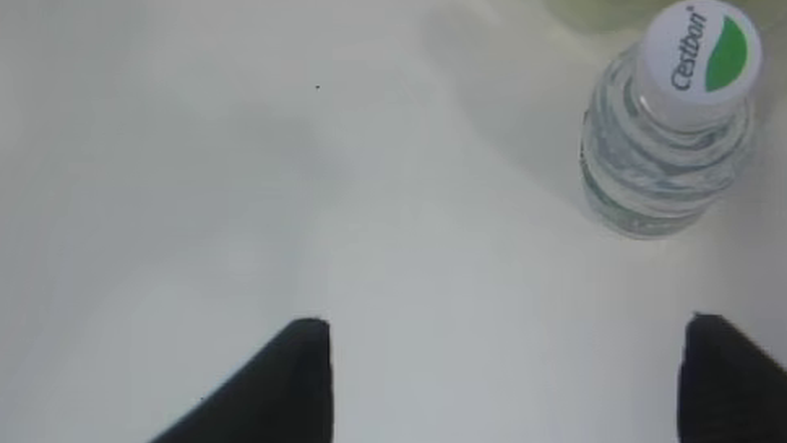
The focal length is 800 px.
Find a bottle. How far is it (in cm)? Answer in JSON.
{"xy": [670, 120], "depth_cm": 22.2}
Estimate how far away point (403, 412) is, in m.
0.37
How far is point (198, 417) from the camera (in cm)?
8.9
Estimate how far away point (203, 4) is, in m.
0.43
